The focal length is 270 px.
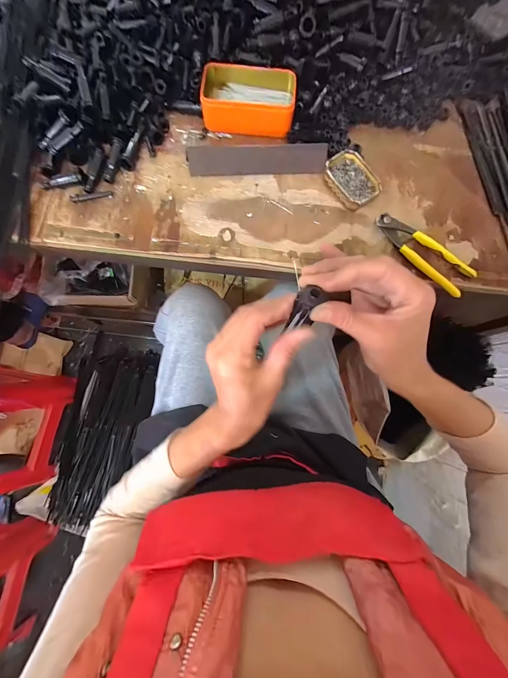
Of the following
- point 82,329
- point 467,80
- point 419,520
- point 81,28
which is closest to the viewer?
point 81,28

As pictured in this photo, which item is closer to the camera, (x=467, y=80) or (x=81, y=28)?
(x=81, y=28)

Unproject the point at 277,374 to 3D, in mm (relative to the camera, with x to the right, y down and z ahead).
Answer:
(20, 31, 236)

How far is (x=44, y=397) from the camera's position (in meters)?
0.936

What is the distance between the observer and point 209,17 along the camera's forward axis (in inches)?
15.91

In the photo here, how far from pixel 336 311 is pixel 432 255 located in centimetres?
30.3

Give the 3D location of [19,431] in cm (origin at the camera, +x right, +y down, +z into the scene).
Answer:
(-85.7, 33.7, 98.5)

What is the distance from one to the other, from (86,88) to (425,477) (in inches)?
45.77

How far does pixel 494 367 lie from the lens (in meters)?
0.612

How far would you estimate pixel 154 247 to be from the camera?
1.354ft

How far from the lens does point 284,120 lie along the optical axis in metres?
0.429

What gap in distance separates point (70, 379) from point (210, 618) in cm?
110.1

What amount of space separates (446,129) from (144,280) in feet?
3.247

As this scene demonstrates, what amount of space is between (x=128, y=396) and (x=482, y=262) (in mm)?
1012

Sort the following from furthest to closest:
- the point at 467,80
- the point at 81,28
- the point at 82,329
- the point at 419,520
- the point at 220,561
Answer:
the point at 82,329 → the point at 419,520 → the point at 467,80 → the point at 81,28 → the point at 220,561

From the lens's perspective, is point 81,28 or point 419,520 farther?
point 419,520

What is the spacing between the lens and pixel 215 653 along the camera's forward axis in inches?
6.04

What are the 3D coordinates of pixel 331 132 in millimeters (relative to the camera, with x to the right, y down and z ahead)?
(125, -332, 434)

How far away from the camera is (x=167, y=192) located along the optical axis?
1.410 feet

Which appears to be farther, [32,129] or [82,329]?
[82,329]

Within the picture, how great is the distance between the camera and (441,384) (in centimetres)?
25.1

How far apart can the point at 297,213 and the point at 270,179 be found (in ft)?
0.243

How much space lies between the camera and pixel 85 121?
407mm
